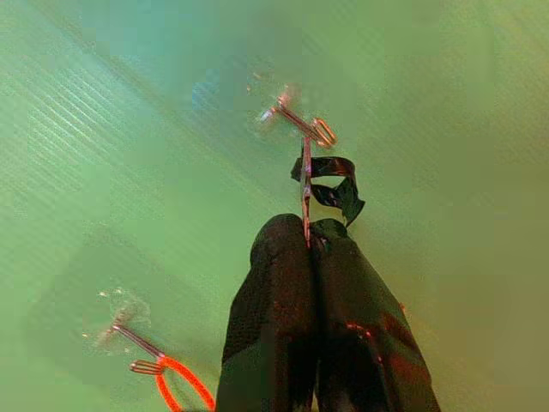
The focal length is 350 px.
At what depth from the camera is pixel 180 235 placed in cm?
14.5

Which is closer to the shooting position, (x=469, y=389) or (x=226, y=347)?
(x=226, y=347)

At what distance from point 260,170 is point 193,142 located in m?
0.03

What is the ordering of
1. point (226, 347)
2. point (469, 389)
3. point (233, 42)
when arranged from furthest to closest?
point (469, 389) → point (233, 42) → point (226, 347)

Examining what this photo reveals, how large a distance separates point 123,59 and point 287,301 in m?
0.12

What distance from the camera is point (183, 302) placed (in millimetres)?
147

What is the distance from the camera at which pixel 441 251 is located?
154mm

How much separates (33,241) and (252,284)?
11.7 cm

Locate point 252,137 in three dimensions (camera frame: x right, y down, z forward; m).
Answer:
(-0.010, -0.028, 0.143)

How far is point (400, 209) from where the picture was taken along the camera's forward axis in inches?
5.93

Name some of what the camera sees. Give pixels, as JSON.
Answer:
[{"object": "black strap", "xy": [330, 184]}, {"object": "orange ring", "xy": [176, 378]}]

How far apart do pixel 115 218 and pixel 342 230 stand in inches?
3.88

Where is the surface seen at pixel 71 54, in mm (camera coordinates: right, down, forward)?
(-80, -58, 135)

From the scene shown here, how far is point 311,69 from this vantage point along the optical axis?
14.2cm

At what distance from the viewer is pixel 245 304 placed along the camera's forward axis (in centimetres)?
6.7

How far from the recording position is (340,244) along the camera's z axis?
78 millimetres

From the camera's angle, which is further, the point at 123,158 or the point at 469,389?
the point at 469,389

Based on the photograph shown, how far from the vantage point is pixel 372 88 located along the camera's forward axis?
14.5 cm
